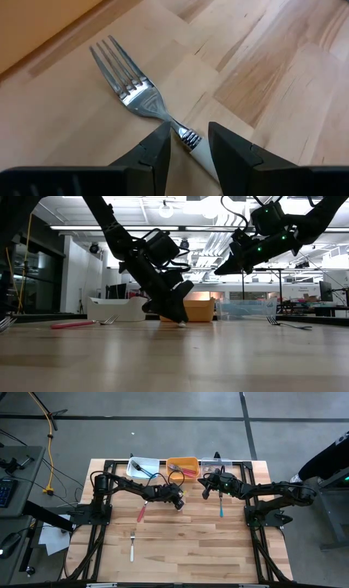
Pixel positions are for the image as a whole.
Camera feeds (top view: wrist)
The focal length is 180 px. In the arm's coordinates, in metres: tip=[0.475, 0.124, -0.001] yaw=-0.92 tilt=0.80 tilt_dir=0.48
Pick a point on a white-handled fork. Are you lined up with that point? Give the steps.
White-handled fork: at (136, 98)
Spot straight below the gripper: (191, 131)
Offset right in the picture ≈ -0.035 m
Offset up in the picture ≈ 0.020 m
Picture right, in the arm's axes = (cos(yaw), sin(yaw)) = (cos(-0.92), sin(-0.92)) = (0.606, -0.796)
Picture up, in the arm's axes = (-sin(yaw), cos(yaw)) = (0.796, 0.606)
Move = offset right * picture right + offset up * picture up = -0.035 * (0.606, -0.796) + 0.020 * (0.796, 0.606) = (-0.005, 0.040) m
New position = tip + move = (0.475, 0.124) + (-0.005, 0.040) = (0.470, 0.164) m
Distance to move = sqrt((-0.005)^2 + 0.040^2) = 0.040 m
Lined up (within 0.02 m)? 0.040 >= 0.02, so no
